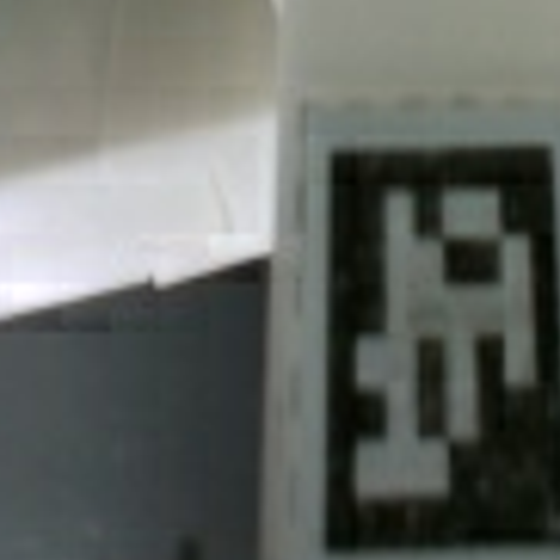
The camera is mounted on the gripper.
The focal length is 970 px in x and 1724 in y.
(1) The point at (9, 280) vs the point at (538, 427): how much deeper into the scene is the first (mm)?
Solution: 95 mm.
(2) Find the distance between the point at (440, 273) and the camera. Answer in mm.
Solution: 83 mm.
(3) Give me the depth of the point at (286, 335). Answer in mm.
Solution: 78 mm.
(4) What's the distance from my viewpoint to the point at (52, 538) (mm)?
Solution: 293 mm.
